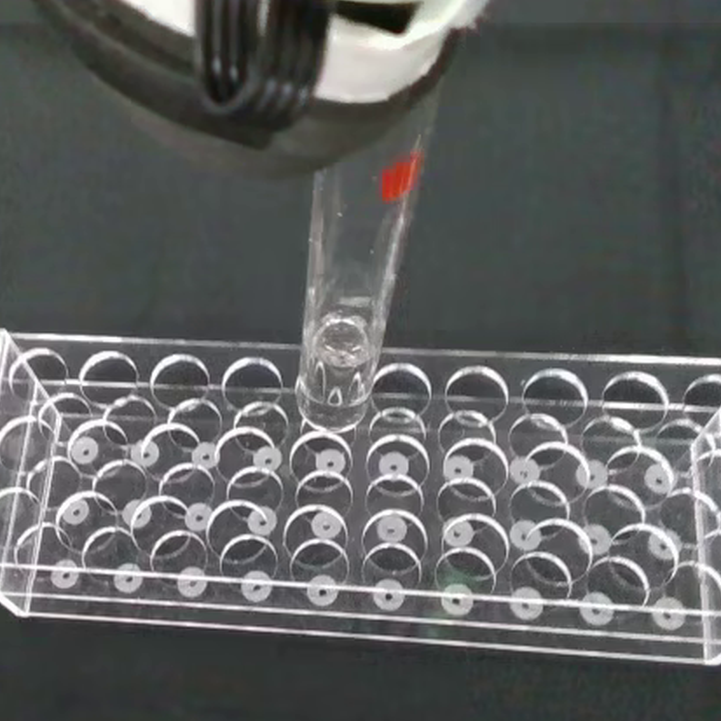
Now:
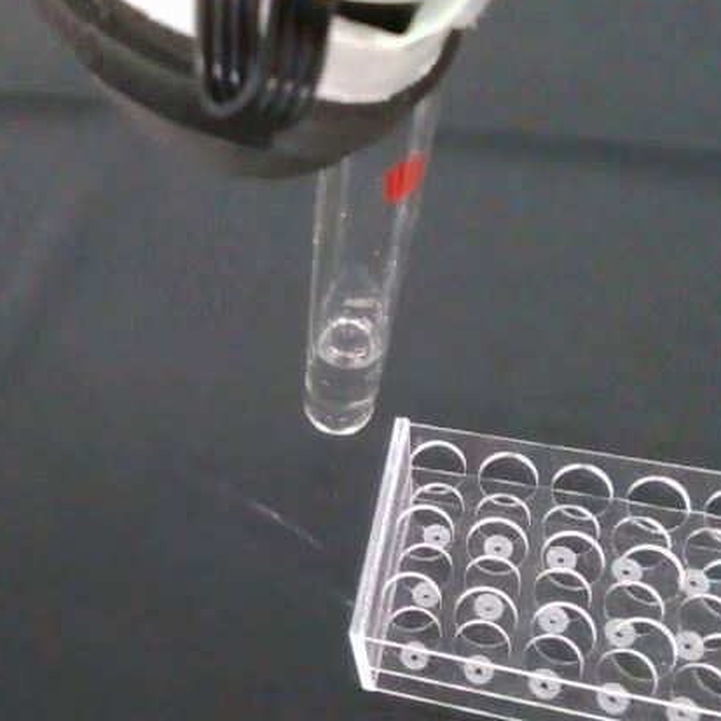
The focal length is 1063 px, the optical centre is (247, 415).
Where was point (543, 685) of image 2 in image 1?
[146, 581]
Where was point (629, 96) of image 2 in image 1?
out of view
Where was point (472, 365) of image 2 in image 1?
[75, 269]
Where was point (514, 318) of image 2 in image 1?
[116, 217]
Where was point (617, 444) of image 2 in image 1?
[216, 333]
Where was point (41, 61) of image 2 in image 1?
out of view
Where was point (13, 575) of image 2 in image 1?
out of view
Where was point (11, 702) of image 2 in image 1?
out of view
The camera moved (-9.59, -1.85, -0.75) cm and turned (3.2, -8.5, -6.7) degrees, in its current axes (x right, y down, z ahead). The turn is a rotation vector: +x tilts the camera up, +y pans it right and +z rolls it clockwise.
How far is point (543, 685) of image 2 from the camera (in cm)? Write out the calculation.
Same point in image 1: (146, 581)
Lens distortion: small
With the camera's turn undone = (146, 581) rotated by (-3.2, 8.5, 6.7) degrees = (281, 638)
Disparity in x = 281 - 543 = -262 px
Pixels from centre = 281 - 247 = 34 px
Depth = (focal length × move right - pixels from centre × move ahead) / disparity = (1063 × (-9.59) - 34 × (-0.75)) / (-262) = (-10194.17 - (-25.5)) / (-262) = -10168.67 / (-262) = 38.8 cm
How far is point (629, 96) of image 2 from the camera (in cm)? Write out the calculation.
Same point in image 1: out of view, so can't triangulate
Depth by eye ≈ 51.4 cm
